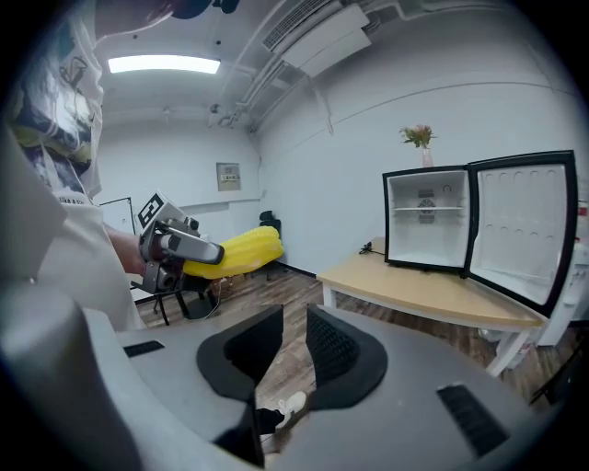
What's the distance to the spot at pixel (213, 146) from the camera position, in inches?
82.2 inches.

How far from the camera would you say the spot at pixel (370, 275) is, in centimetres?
55.1 centimetres.

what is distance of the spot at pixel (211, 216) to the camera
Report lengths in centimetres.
224.0 centimetres.

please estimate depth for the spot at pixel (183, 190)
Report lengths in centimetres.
187.6 centimetres.

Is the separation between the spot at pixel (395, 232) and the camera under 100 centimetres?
Yes.

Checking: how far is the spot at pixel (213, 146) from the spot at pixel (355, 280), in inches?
116.5 inches.

